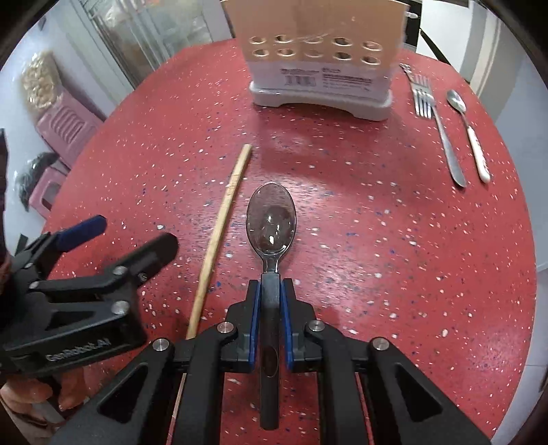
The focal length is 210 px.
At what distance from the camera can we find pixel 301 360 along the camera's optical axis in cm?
6.3

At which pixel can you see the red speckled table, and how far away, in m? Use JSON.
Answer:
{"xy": [377, 240], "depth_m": 0.130}

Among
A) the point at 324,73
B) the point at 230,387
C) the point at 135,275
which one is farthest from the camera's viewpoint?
the point at 324,73

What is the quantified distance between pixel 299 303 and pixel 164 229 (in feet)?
0.423

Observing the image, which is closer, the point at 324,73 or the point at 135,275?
the point at 135,275

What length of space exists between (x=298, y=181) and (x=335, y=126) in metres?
0.076

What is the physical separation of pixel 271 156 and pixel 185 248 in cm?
10.3

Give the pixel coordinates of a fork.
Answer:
[438,123]

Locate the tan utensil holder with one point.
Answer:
[319,45]

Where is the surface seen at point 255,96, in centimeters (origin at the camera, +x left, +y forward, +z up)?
(1.4, 19.2, 14.8)

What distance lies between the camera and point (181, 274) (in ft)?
0.477

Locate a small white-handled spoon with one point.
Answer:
(469, 134)

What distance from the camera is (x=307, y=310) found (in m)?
0.089

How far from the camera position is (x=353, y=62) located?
12.1 centimetres

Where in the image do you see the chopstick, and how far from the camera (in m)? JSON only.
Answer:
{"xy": [219, 233], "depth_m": 0.150}

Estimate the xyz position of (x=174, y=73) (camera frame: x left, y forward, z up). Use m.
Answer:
(0.201, 0.319, 0.342)

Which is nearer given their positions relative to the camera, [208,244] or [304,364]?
[304,364]

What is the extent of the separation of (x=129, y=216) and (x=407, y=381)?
0.784ft

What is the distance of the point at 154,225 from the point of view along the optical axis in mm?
167

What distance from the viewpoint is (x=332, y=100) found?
0.166m

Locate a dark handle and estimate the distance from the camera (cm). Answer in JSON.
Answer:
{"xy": [270, 331], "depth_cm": 9.6}

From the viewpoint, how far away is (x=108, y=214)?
7.45 inches

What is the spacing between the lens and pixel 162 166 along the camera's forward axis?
195mm
